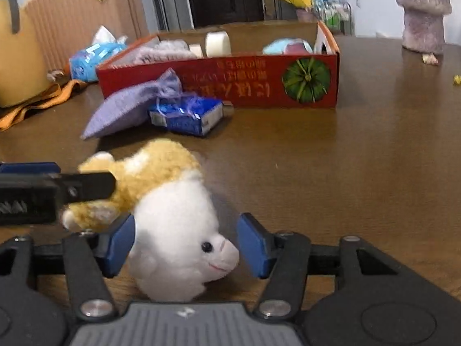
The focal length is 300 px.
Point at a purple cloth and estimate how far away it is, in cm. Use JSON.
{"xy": [124, 109], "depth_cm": 33.8}
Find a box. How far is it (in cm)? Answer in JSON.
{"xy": [248, 78], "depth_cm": 35.1}
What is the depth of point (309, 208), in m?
0.215
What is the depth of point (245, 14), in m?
4.460
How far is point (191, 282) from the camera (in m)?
0.135
